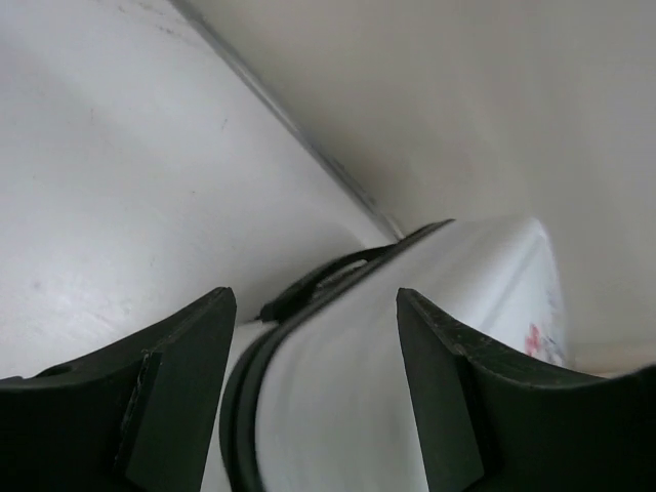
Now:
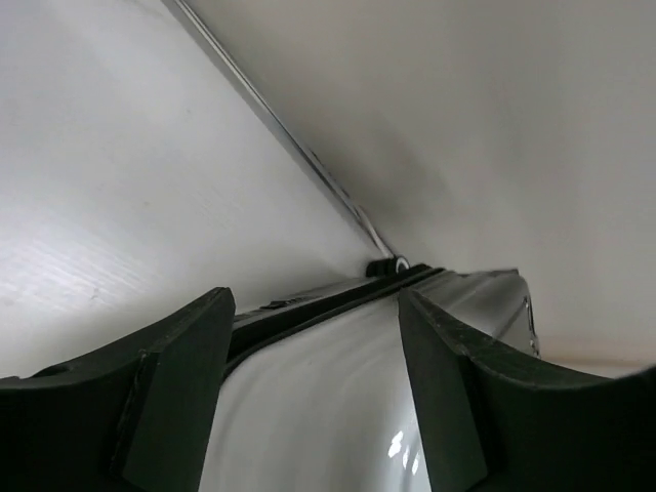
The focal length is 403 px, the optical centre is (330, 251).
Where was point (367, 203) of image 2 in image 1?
[395, 206]
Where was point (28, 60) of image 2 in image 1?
[102, 78]
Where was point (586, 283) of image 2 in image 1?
[631, 268]
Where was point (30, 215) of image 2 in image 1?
[101, 194]
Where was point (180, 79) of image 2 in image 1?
[219, 94]
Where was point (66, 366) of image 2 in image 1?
on the gripper
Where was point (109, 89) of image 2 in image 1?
[162, 100]
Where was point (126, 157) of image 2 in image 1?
[176, 153]
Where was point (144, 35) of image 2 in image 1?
[188, 60]
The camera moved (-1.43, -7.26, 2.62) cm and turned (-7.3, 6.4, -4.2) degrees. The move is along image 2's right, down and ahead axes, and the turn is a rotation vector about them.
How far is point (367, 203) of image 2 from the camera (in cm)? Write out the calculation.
In image 1: (395, 206)
Lens distortion: small
Corrected for the turn = (395, 206) rotated by (7.3, -6.4, 4.2) degrees = (355, 157)
Disparity in y = 157 − 203 = -46 px
Pixels from centre = 157 − 251 = -94 px
Depth = (focal length × move down − pixels from centre × move ahead) / disparity = (403 × (-7.26) − (-94) × 2.62) / (-46) = (-2925.78 − (-246.28)) / (-46) = -2679.5 / (-46) = 58.2 cm
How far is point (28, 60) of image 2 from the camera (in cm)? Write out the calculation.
In image 1: (102, 78)
Lens distortion: small
Corrected for the turn = (102, 78) rotated by (7.3, -6.4, 4.2) degrees = (36, -24)
Disparity in y = -24 − 60 = -84 px
Pixels from centre = -24 − 251 = -275 px
Depth = (focal length × move down − pixels from centre × move ahead) / disparity = (403 × (-7.26) − (-275) × 2.62) / (-84) = (-2925.78 − (-720.5)) / (-84) = -2205.28 / (-84) = 26.3 cm
